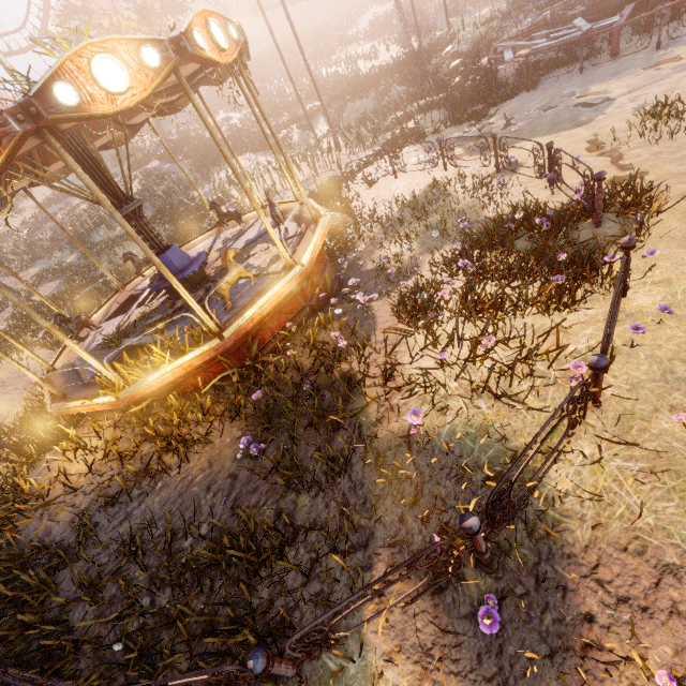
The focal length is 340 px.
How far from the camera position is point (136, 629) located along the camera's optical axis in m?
3.88

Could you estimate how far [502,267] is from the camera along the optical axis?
6.32 metres

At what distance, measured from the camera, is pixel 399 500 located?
3779mm

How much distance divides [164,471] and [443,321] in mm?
4824

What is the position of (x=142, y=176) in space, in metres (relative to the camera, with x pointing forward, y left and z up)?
(28.12, 16.48, 13.67)

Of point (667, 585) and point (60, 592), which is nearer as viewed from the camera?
point (667, 585)

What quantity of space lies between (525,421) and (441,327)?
201 centimetres

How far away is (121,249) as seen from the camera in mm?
18000

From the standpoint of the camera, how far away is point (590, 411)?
145 inches

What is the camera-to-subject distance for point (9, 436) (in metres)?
8.60

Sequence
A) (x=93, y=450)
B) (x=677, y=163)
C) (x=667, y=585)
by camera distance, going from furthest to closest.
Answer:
(x=677, y=163)
(x=93, y=450)
(x=667, y=585)

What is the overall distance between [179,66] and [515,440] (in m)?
6.93

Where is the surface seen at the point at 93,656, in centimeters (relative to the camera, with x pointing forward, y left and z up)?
(408, 297, -373)

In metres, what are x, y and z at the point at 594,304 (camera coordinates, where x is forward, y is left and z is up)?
(4.82, -3.53, 0.53)

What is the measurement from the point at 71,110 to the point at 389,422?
5.16 meters

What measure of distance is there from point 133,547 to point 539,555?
4.74 metres

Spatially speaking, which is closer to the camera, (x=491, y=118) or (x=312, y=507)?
(x=312, y=507)

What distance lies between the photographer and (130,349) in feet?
25.4

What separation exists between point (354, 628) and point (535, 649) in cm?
160

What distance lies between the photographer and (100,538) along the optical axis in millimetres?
4883

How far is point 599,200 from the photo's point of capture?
18.7 feet

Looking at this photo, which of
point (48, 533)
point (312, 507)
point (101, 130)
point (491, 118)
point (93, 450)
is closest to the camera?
point (312, 507)
